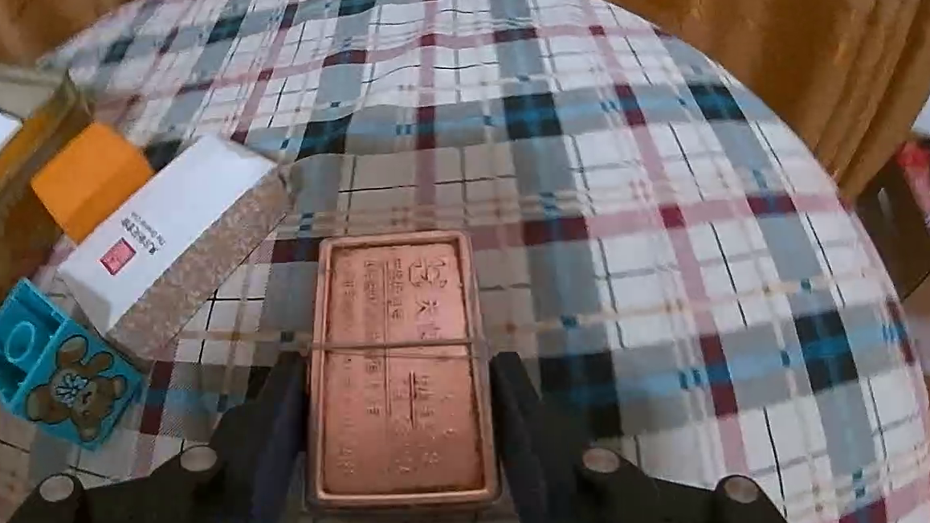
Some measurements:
<question>Quick check: how far is the plaid tablecloth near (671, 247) from the flat copper-coloured tin near (400, 367)?</question>
<answer>Approximately 9.2 centimetres.</answer>
<question>Does the flat copper-coloured tin measure less than 7 centimetres from side to side?</question>
<answer>Yep.</answer>
<question>From where the camera stands, is the plaid tablecloth or the flat copper-coloured tin closer?</question>
<answer>The flat copper-coloured tin.</answer>
